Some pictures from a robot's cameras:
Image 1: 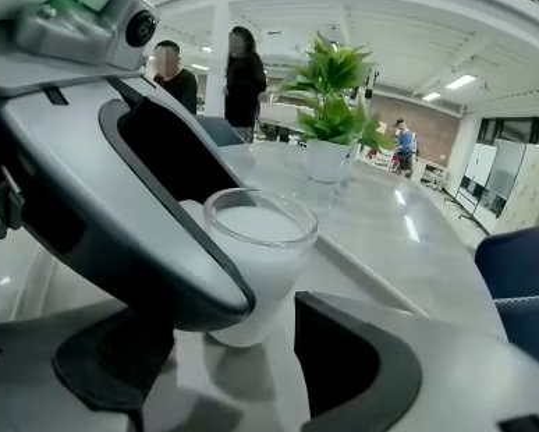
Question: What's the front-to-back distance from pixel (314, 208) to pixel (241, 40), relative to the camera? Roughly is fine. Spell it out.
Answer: Ninety-nine centimetres.

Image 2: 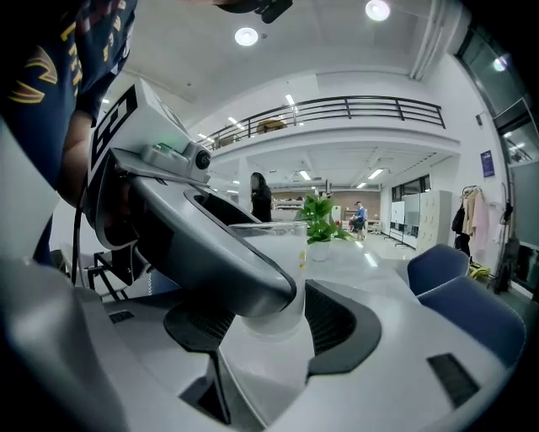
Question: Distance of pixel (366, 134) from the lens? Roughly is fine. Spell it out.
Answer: One hundred eighty-eight centimetres.

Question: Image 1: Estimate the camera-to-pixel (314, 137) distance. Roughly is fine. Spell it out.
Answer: Forty-six centimetres.

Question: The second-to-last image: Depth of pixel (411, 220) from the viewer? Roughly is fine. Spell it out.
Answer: Forty centimetres.

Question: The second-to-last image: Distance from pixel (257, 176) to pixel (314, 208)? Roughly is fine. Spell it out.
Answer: Sixteen centimetres.

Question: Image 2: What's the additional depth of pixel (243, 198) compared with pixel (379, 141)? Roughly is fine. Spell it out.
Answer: One hundred forty-seven centimetres.

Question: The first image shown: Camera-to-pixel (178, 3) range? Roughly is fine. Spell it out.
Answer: Two hundred sixteen centimetres.

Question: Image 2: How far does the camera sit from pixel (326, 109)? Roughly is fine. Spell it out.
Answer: Two hundred thirty-one centimetres.

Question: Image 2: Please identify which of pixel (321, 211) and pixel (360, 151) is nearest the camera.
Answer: Pixel (321, 211).

